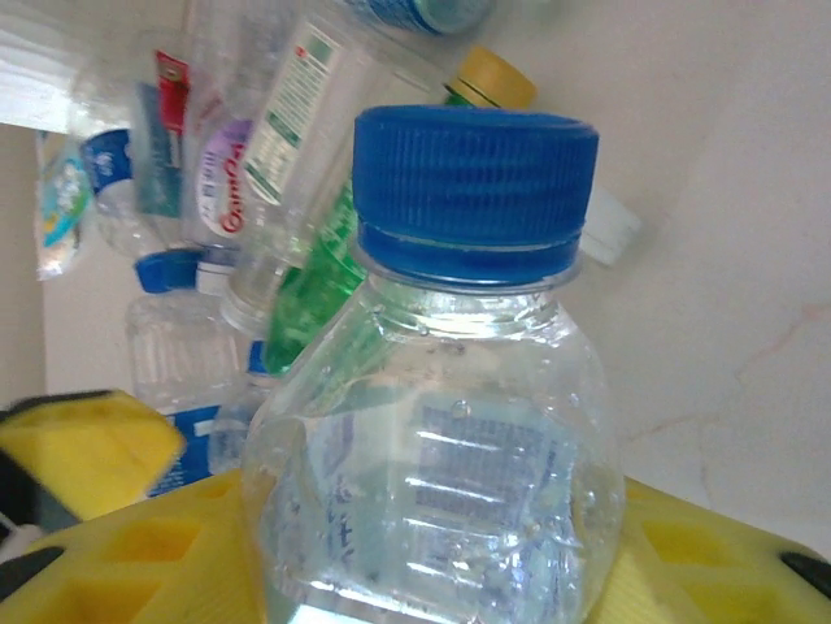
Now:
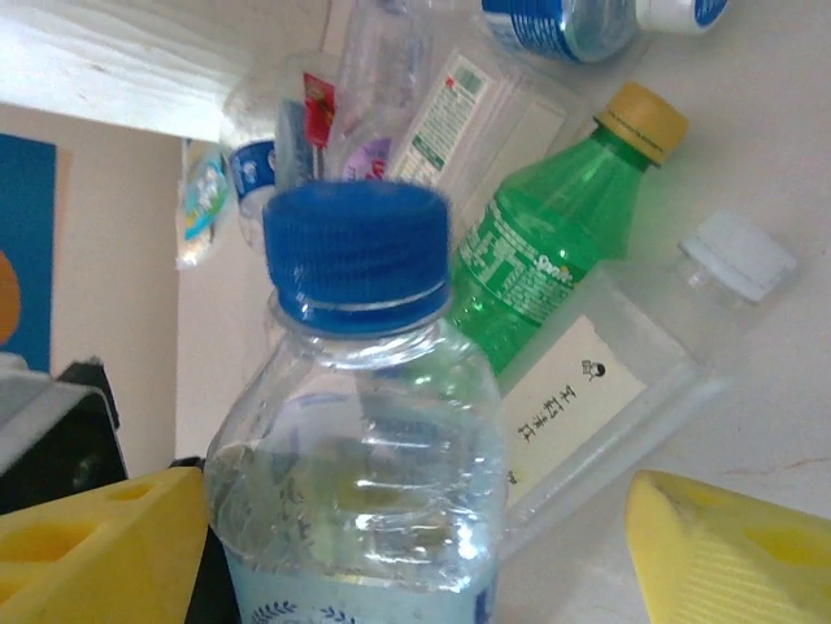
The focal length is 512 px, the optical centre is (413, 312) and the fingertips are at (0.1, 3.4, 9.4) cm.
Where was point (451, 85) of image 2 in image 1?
[301, 55]
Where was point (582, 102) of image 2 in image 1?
[439, 75]
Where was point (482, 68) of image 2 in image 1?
[333, 36]
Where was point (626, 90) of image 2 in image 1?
[474, 55]
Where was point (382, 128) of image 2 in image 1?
[244, 110]
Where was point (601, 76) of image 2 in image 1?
[453, 43]
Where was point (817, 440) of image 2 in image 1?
[674, 399]
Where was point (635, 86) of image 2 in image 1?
[482, 50]
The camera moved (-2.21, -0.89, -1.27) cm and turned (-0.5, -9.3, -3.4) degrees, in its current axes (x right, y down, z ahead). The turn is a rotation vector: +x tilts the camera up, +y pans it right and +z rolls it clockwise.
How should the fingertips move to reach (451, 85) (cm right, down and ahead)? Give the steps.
Match in image 1: (301, 55)
Lens distortion: small
Without the rotation = (301, 55) rotated by (0.5, 9.3, 3.4) degrees = (401, 51)
Disparity in x = 401 - 451 = -50 px
Pixels from centre = 401 - 413 = -12 px
Depth = (focal length · move right - pixels from centre · move ahead) / disparity = (512 · (-2.21) - (-12) · (-1.27)) / (-50) = (-1131.52 - 15.24) / (-50) = -1146.76 / (-50) = 22.9 cm
Right of the camera = (x - centre x) · depth / focal length = (451 - 413) · 22.9 / 512 = 1.7 cm
Down from the camera = (y - centre y) · depth / focal length = (85 - 312) · 22.9 / 512 = -10.2 cm
From the fingertips = (right, down, depth) - fingertips = (1.7, -10.2, 22.9) - (0.1, 3.4, 9.4) = (1.6, -13.6, 13.5) cm
Is that point where the fingertips would close? no
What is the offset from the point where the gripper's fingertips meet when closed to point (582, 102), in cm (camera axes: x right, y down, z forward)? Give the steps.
Match in image 1: (439, 75)
Lens distortion: small
Without the rotation = (439, 75) rotated by (0.5, 9.3, 3.4) degrees = (539, 68)
Disparity in x = 539 - 582 = -43 px
Pixels from centre = 539 - 413 = 126 px
Depth = (focal length · move right - pixels from centre · move ahead) / disparity = (512 · (-2.21) - 126 · (-1.27)) / (-43) = (-1131.52 - (-160.02)) / (-43) = -971.5 / (-43) = 22.6 cm
Right of the camera = (x - centre x) · depth / focal length = (582 - 413) · 22.6 / 512 = 7.5 cm
Down from the camera = (y - centre y) · depth / focal length = (102 - 312) · 22.6 / 512 = -9.3 cm
From the fingertips = (right, down, depth) - fingertips = (7.5, -9.3, 22.6) - (0.1, 3.4, 9.4) = (7.4, -12.7, 13.2) cm
Is that point where the fingertips would close? no
